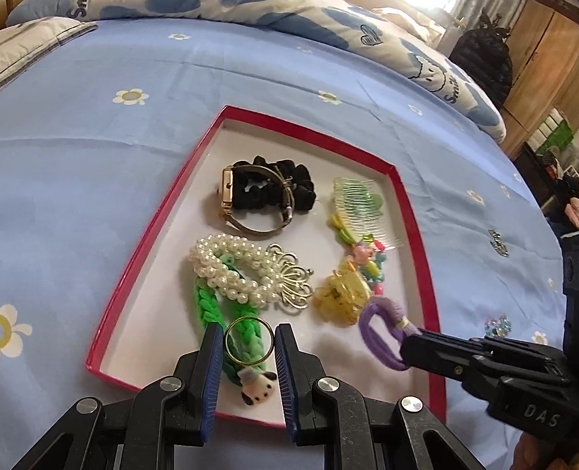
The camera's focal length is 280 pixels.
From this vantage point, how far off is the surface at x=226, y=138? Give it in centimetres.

Looks like 28 cm.

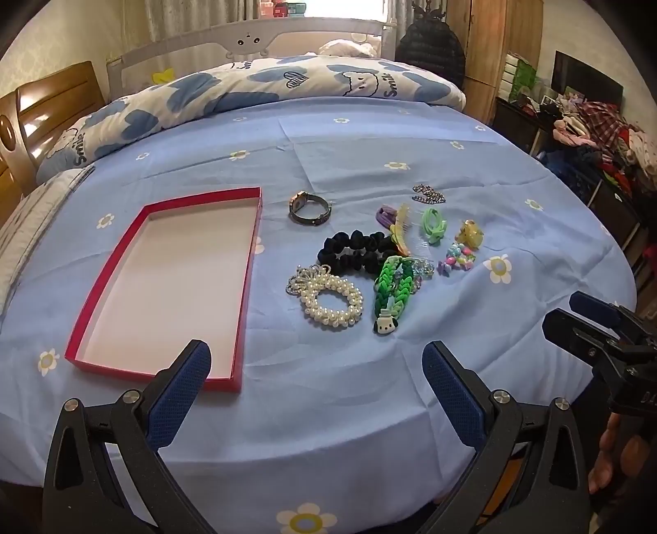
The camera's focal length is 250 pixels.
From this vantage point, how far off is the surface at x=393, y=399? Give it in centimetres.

Looks like 18 cm.

